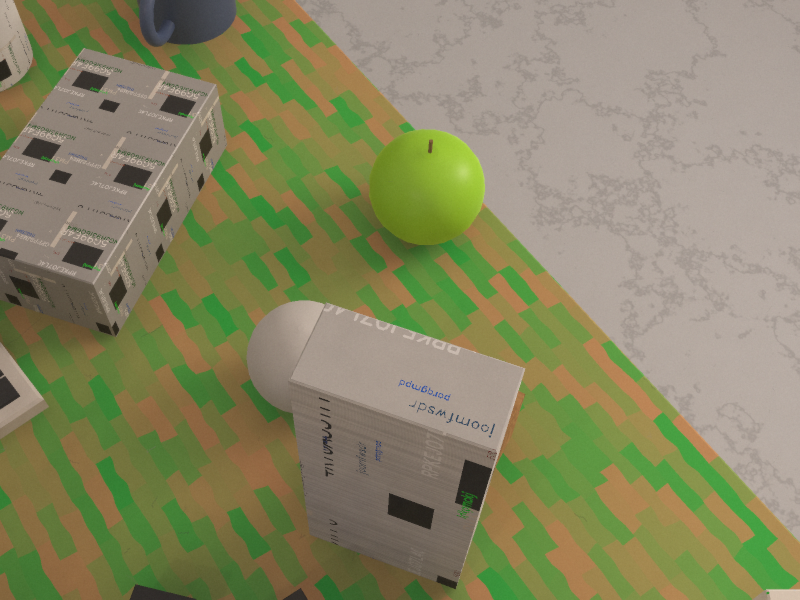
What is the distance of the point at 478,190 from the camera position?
608 mm

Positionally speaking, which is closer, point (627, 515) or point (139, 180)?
point (627, 515)

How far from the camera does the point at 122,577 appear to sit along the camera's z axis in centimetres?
51.9

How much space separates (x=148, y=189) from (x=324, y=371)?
26.1 cm

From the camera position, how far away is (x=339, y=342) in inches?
15.16

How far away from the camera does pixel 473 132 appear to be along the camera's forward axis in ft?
5.710

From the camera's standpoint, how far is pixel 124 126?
2.008ft

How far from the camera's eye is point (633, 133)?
5.750ft

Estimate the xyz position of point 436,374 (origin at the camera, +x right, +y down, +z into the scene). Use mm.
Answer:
(15, 30, 379)

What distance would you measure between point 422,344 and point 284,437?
0.679ft

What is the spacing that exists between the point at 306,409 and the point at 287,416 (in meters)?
0.185

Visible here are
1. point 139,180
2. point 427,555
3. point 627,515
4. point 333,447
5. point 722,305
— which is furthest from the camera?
point 722,305

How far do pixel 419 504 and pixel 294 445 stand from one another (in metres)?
0.147

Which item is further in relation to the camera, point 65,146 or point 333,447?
point 65,146

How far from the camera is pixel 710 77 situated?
72.34 inches

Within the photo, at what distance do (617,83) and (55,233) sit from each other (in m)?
1.450

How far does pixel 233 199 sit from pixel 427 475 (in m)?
0.321

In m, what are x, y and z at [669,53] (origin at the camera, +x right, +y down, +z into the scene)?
(0.531, -0.485, 1.869)

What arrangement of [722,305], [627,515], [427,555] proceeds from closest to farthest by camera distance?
[427,555], [627,515], [722,305]

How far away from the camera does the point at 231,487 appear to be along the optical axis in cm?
54.9

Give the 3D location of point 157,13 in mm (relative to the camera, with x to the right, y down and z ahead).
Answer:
(-184, -217, 719)

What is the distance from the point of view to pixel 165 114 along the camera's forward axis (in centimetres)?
61.9

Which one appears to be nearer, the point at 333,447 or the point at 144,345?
the point at 333,447
